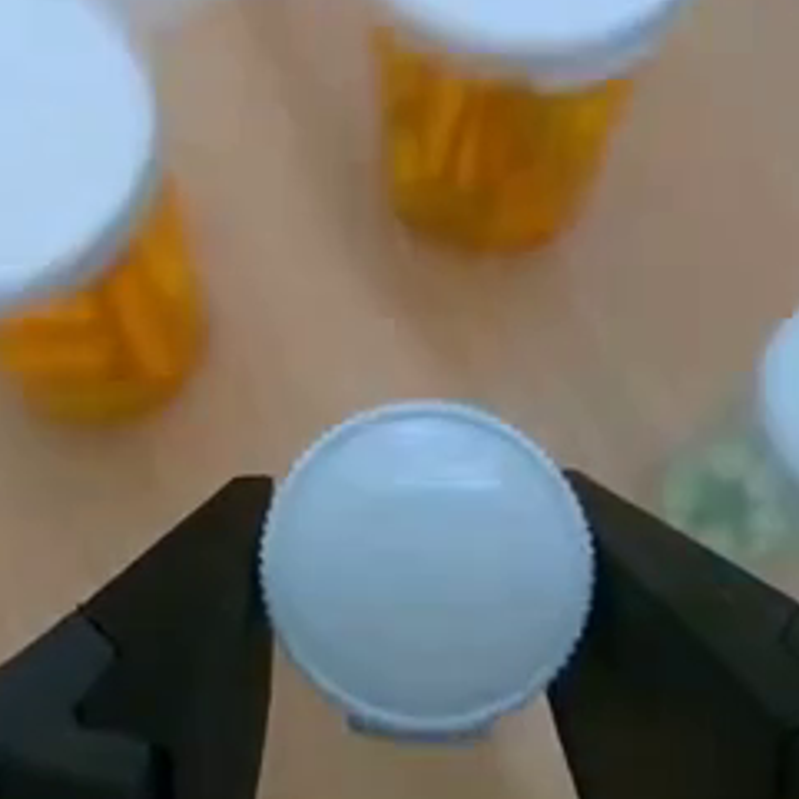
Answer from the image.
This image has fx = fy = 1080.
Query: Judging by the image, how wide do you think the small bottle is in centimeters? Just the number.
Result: 2.6
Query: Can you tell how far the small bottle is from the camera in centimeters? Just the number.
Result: 8.5
